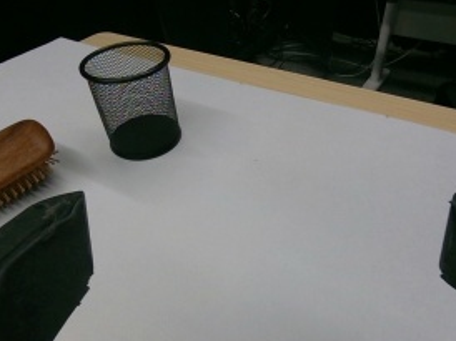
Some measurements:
Query: On which side should I place a label so it sits over the cup seen at [130, 98], left or right?
Result: left
Query: Does the left half of the photo contain more or less of the cup seen at [130, 98] than the right half?
Result: more
